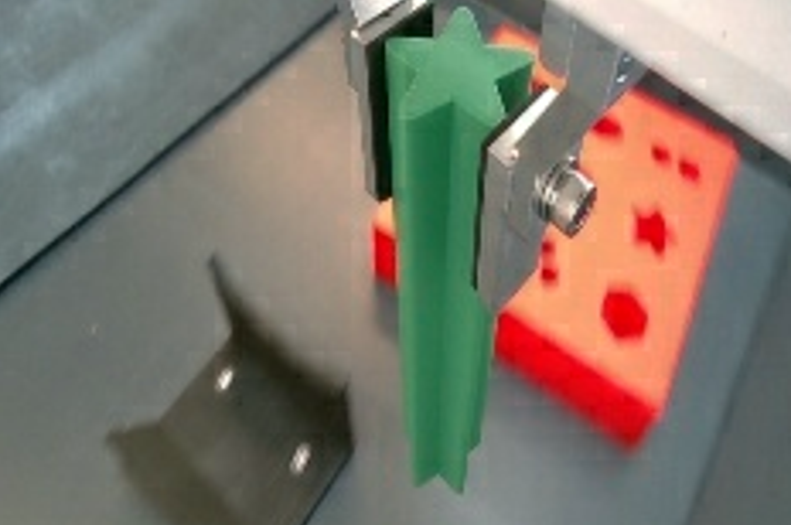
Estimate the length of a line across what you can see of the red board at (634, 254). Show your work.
Physical size ≈ 23.6 cm
Endpoints: (564, 402), (698, 122)
Size in the image = √((698 − 564)² + (402 − 122)²) = 310 px
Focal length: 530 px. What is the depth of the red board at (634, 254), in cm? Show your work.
Depth = focal length × physical size ÷ size in the image = 530 × 23.6 ÷ 310 = 40.3 cm
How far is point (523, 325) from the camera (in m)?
0.38
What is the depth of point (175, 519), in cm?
31.5
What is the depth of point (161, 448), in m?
0.35
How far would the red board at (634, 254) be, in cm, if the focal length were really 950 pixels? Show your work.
Depth = focal length × physical size ÷ size in the image = 950 × 23.6 ÷ 310 = 72.3 cm
